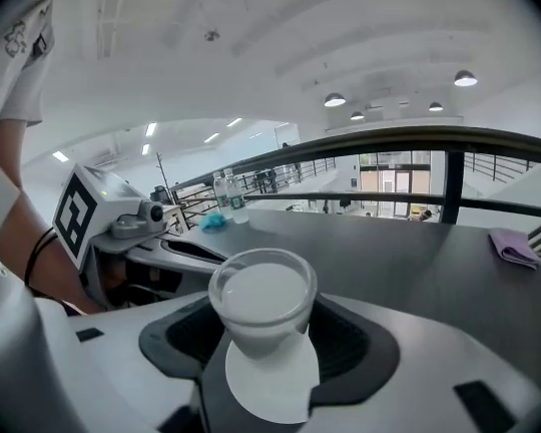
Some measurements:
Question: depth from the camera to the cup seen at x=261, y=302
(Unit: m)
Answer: 0.07

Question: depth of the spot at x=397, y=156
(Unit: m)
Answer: 5.33

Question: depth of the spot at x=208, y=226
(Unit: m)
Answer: 0.72

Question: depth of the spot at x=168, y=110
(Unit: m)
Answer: 2.18

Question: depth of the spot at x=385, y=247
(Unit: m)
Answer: 0.31

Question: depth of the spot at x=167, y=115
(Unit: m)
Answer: 2.20

